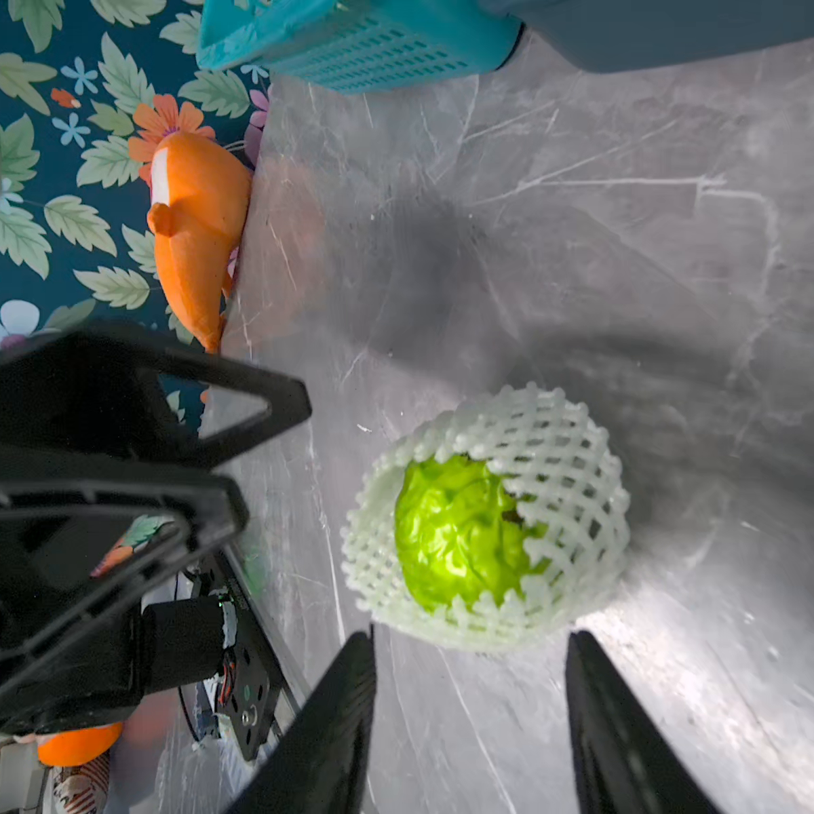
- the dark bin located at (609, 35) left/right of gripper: right
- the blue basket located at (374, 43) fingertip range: 26.7 centimeters
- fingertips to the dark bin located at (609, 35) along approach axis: 14.0 centimeters
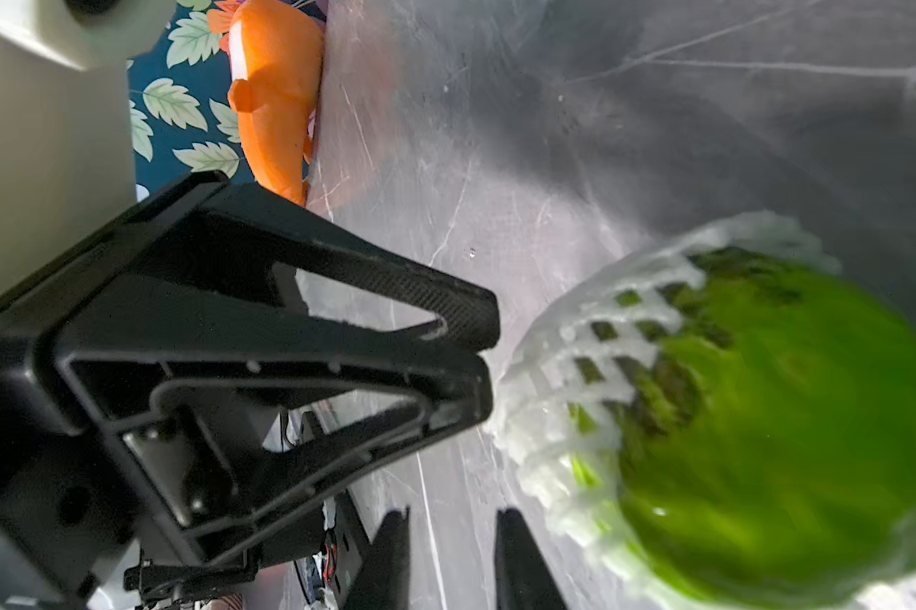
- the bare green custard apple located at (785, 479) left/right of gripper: right
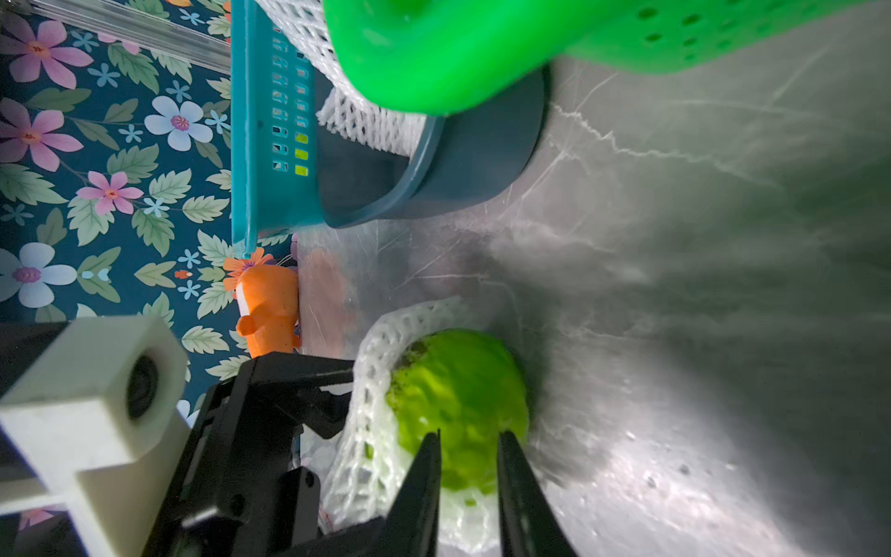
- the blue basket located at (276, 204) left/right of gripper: left
